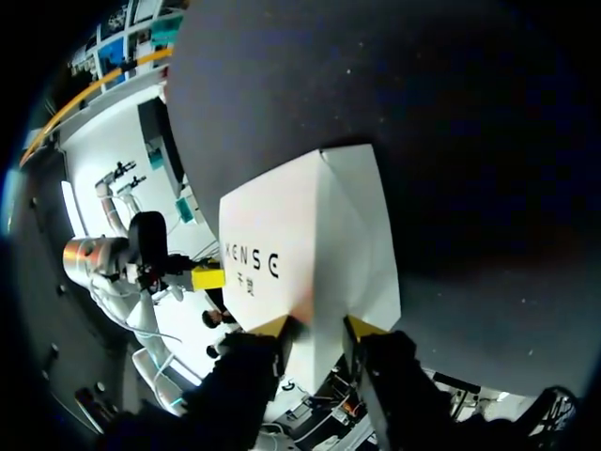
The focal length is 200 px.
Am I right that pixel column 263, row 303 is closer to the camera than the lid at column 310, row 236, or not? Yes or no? No.
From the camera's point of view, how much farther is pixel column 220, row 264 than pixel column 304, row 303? Close to 14cm.
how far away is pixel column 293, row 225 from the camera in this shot Close to 10cm.
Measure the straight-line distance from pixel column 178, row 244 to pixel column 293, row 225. They're about 316cm apart.
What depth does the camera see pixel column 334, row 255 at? The depth is 9cm.
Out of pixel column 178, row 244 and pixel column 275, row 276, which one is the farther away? Pixel column 178, row 244 is farther.
